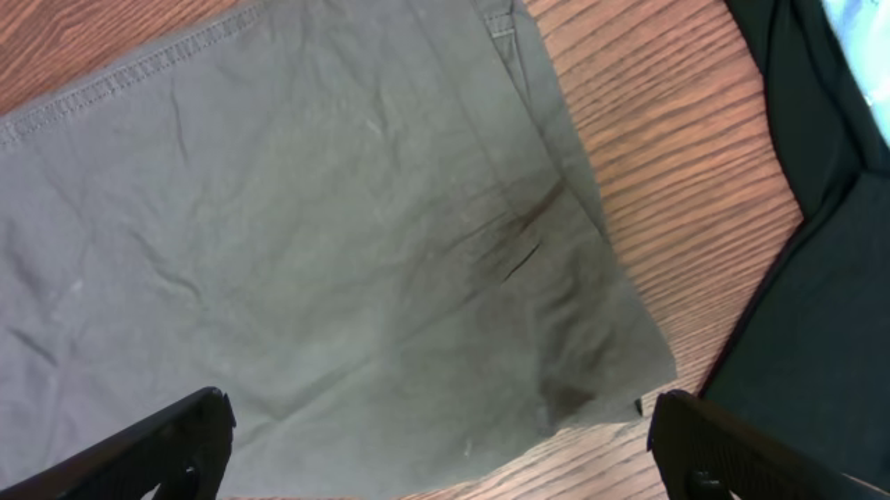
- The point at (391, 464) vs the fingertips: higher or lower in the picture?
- Lower
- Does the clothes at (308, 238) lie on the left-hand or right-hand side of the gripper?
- Left
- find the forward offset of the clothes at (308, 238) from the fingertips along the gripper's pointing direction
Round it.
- 7 inches
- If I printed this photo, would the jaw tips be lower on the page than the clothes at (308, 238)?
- Yes
